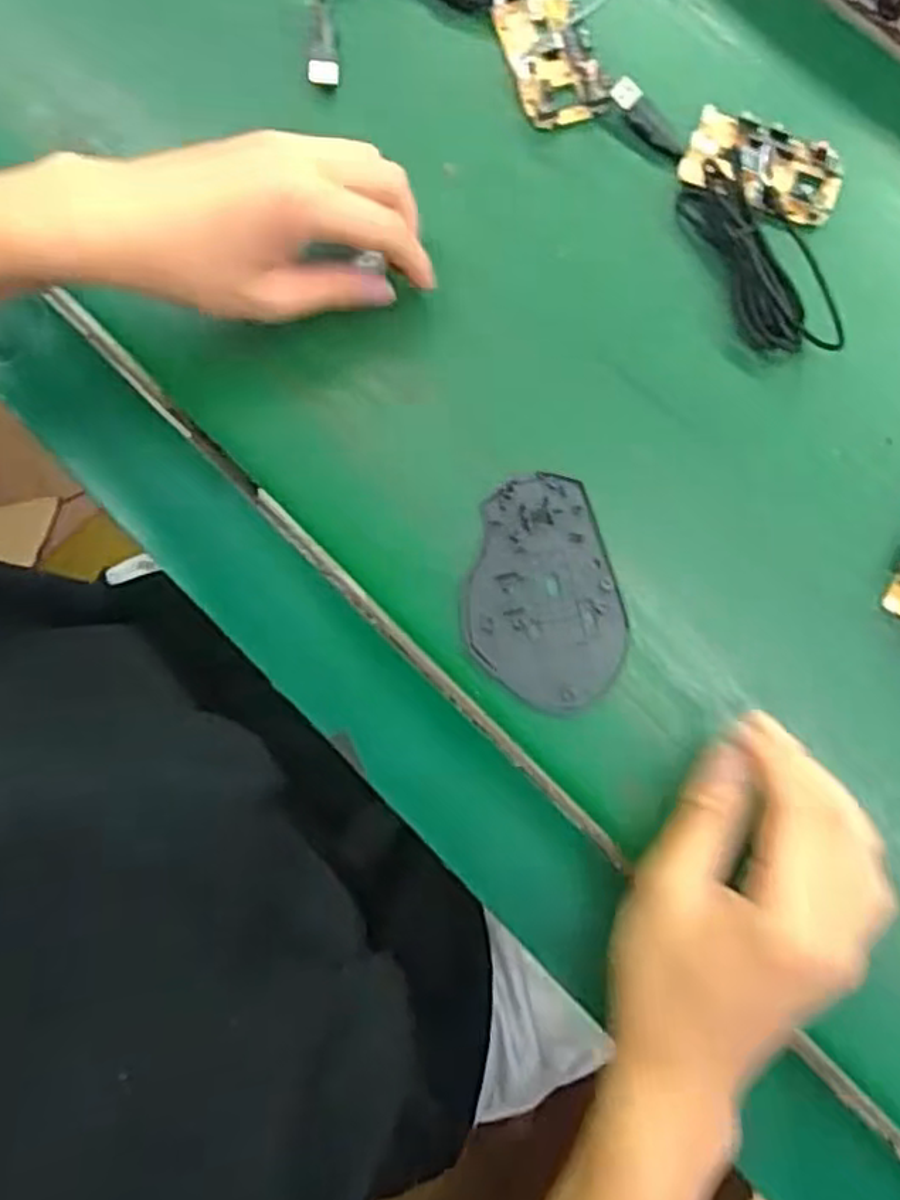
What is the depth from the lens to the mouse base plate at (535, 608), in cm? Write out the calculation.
Edges: (547, 473), (547, 714)
Real size parallel to the image plane ≈ 11.4 cm
Size in the image = 714 − 473 = 241 px
Focal length ≈ 860 px
Distance = focal length × real size ÷ size in the image = 860 × 11.4 ÷ 241 = 40.7 cm
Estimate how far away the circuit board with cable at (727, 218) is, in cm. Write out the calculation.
Edges: (628, 78), (786, 356)
Real size parallel to the image plane ≈ 16.2 cm
Size in the image = √((786 − 628)² + (356 − 78)²) = 320 px
Distance = focal length × real size ÷ size in the image = 860 × 16.2 ÷ 320 = 43.5 cm
